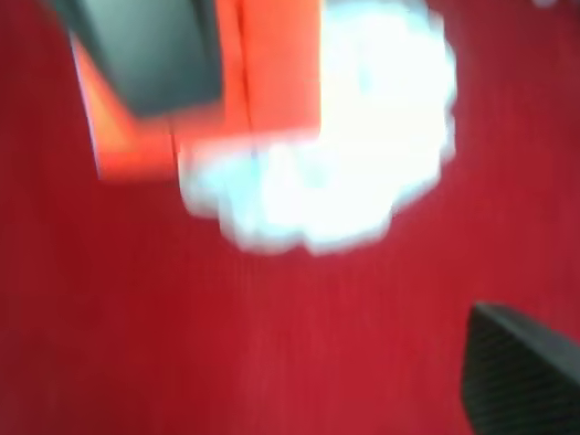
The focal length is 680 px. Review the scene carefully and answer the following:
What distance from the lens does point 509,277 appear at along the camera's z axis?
0.409 m

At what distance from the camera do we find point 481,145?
0.424 meters

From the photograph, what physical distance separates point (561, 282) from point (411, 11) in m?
0.192

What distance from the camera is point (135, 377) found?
38.3cm

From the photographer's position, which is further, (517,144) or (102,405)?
(517,144)

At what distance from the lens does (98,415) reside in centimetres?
37.8

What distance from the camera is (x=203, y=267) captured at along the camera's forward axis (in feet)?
1.301

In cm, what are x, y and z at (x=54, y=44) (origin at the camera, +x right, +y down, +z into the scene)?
(-14.4, -10.6, 41.6)

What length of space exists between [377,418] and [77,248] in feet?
0.650

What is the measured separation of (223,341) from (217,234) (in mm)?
63

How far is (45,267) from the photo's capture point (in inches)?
15.34

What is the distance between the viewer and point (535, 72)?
437 mm

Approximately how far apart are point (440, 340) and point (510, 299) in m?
0.049

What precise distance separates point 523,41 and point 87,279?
1.012 feet

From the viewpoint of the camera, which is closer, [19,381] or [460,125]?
[19,381]

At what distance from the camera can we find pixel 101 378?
0.382m

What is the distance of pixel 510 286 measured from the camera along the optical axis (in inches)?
16.06

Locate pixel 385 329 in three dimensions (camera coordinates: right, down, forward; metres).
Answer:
(0.055, 0.066, 0.398)

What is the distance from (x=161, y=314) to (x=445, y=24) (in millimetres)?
254

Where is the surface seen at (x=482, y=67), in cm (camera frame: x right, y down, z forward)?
(12.1, -9.5, 43.4)
